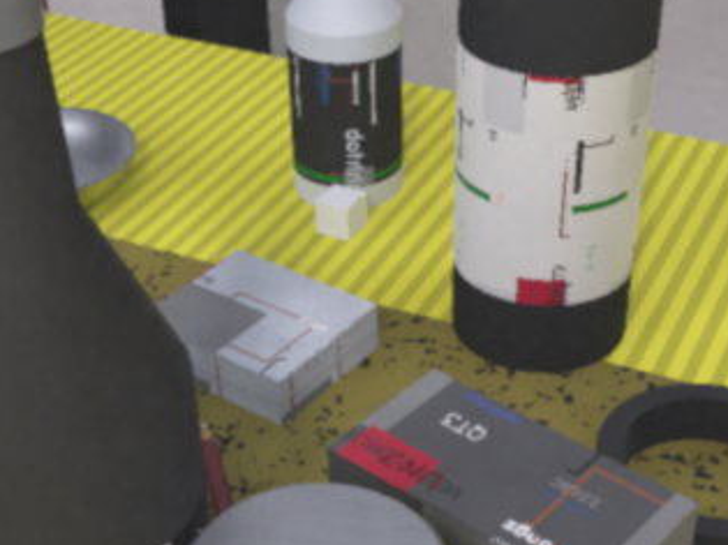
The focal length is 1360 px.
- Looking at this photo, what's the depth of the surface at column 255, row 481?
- Seen from the camera, the surface at column 255, row 481 lies at a depth of 59.4cm.
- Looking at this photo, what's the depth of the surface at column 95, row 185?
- Seen from the camera, the surface at column 95, row 185 lies at a depth of 76.0cm.
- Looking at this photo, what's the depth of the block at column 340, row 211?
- Seen from the camera, the block at column 340, row 211 lies at a depth of 75.0cm.
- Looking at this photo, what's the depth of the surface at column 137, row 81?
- Seen from the camera, the surface at column 137, row 81 lies at a depth of 93.5cm.
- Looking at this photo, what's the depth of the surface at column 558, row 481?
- Seen from the camera, the surface at column 558, row 481 lies at a depth of 48.3cm.
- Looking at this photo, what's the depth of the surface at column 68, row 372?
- Seen from the camera, the surface at column 68, row 372 lies at a depth of 31.9cm.
